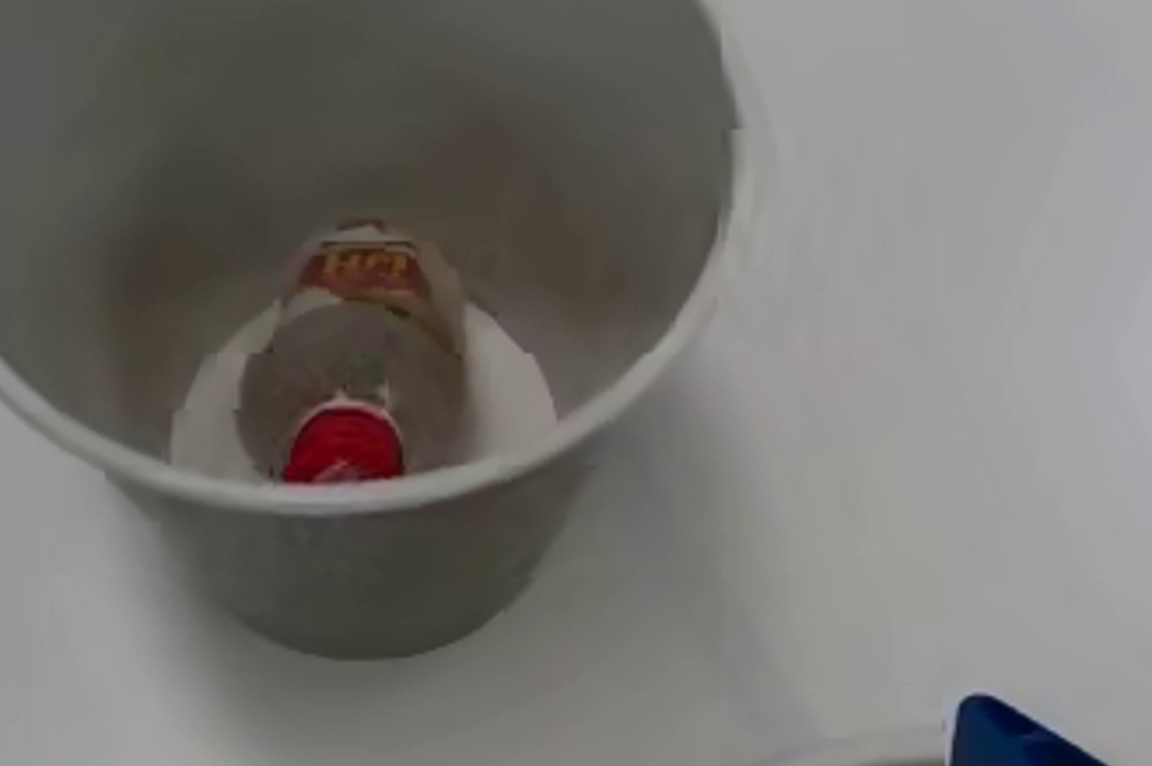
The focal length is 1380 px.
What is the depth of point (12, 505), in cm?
52.3
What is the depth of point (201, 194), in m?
0.482
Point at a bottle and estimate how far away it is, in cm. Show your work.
Pixel: (369, 348)
Opposite edges: (257, 351), (460, 351)
Span in pixels = 460 - 257 = 203 px
Physical span ≈ 6.4 cm
Depth = focal length * physical span / span in pixels = 1380 * 6.4 / 203 = 43.5 cm
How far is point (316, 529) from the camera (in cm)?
30.5
